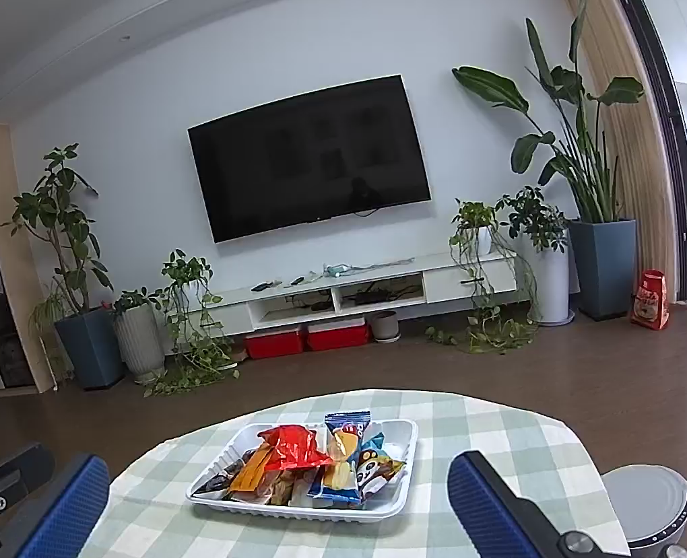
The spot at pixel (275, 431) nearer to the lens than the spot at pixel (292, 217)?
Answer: Yes.
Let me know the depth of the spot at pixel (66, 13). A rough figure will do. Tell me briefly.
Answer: That's 1.9m.
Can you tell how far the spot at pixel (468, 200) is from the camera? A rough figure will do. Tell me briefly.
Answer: The depth is 2.4m.
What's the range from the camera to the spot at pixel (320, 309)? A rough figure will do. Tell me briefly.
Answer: The depth is 2.5m.
